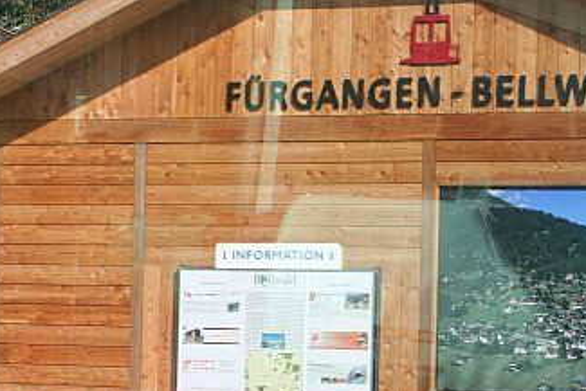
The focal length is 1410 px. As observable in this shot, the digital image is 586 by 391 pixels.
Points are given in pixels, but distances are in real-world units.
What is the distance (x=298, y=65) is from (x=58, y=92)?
6.92 feet

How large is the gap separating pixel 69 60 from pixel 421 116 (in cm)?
310

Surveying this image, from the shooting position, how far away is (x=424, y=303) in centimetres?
1093

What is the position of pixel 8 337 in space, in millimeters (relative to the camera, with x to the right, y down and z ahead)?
(-2397, 1203, 11959)

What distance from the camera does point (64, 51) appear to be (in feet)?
39.0

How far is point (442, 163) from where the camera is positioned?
1104 cm

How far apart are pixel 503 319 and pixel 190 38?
3.51m

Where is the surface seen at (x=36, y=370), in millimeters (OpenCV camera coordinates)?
(-2139, 1465, 11844)

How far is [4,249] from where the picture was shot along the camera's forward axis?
1204cm

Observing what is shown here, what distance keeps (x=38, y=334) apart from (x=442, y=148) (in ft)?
12.2

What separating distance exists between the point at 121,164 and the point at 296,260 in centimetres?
173

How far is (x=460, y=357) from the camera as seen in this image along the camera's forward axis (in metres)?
10.8

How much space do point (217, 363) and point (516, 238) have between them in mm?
2631

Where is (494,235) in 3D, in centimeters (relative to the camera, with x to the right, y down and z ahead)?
(156, 30, 1082)

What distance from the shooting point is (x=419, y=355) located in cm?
1087

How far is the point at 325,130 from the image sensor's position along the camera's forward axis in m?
11.4

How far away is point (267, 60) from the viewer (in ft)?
38.1

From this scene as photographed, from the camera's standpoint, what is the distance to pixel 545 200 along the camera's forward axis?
1074cm
